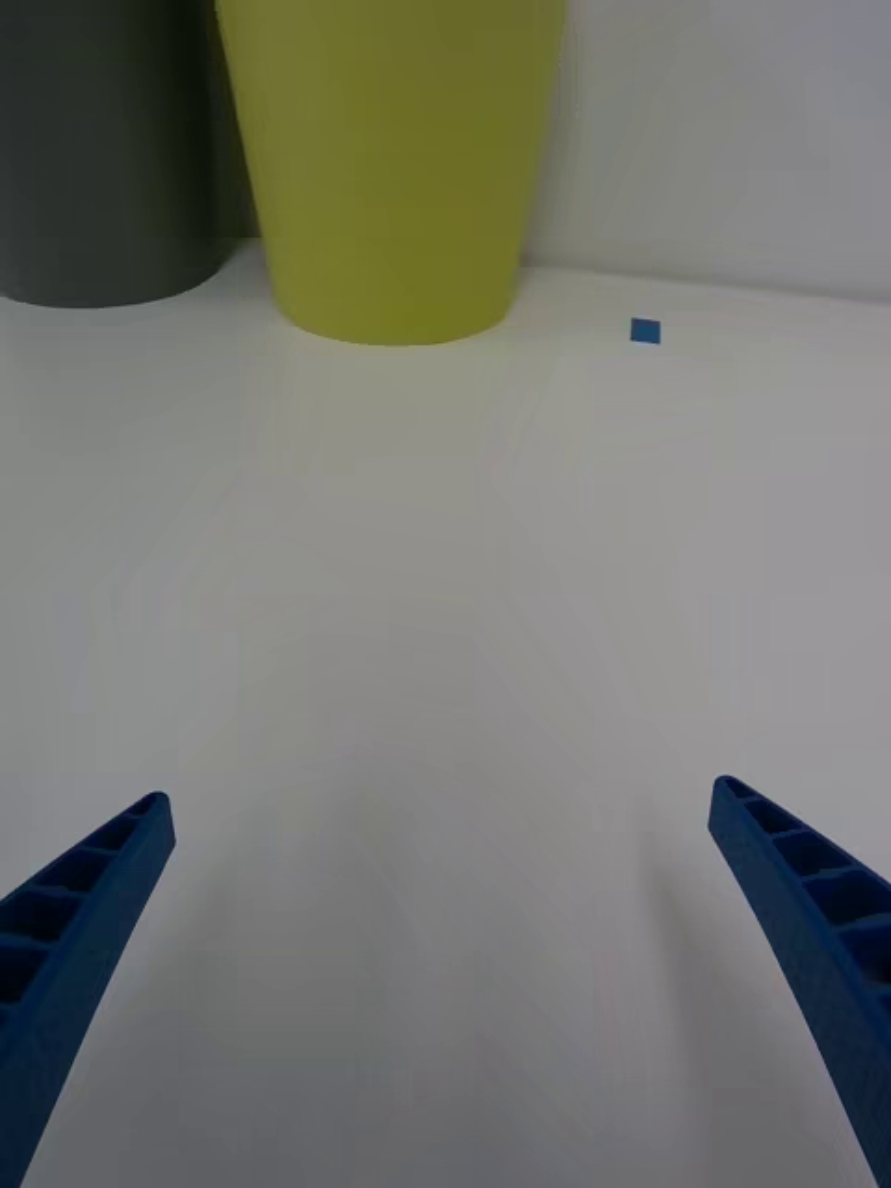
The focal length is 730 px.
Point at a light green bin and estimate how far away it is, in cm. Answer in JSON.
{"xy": [394, 167], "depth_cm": 36.8}
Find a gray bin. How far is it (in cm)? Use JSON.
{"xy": [103, 160], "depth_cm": 40.4}
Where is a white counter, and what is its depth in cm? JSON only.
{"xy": [426, 613], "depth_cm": 26.9}
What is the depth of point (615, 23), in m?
0.45
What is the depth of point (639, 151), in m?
0.50
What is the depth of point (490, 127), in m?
0.37
